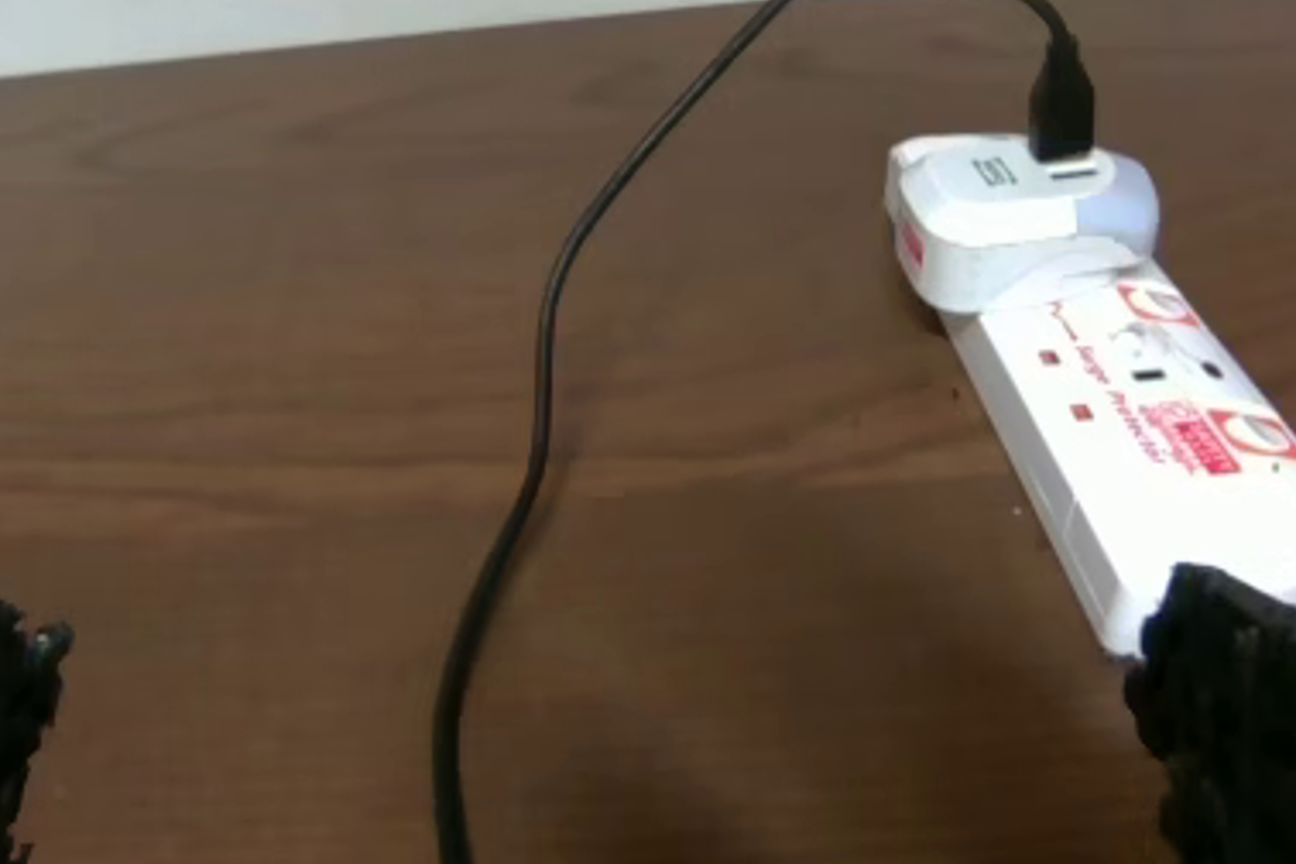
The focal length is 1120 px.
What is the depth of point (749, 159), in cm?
46.0
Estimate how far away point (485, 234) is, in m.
0.434
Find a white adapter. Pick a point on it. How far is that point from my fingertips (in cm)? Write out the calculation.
Where the fingertips would meet: at (557, 695), depth ≈ 9.5 cm
White adapter: at (1174, 478), depth ≈ 26.5 cm
Ahead = object depth - fingertip depth = 26.5 - 9.5 = 17.0 cm
Right of the fingertips ≈ 14.8 cm
Down from the fingertips ≈ 1.1 cm
Total distance = sqrt(ahead^2 + right^2 + down^2) = sqrt(17.0^2 + 14.8^2 + 1.1^2) = 22.6 cm
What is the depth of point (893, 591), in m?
0.280
